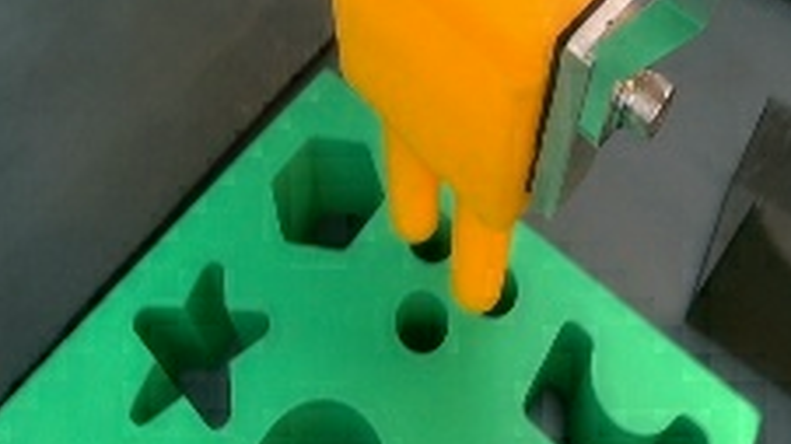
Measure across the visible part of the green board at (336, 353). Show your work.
Real size ≈ 25.5 cm
Opposite edges: (54, 353), (684, 353)
Size in the image = 684 - 54 = 630 px
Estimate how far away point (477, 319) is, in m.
0.23
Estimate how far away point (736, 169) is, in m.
0.33
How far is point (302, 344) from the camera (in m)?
0.22
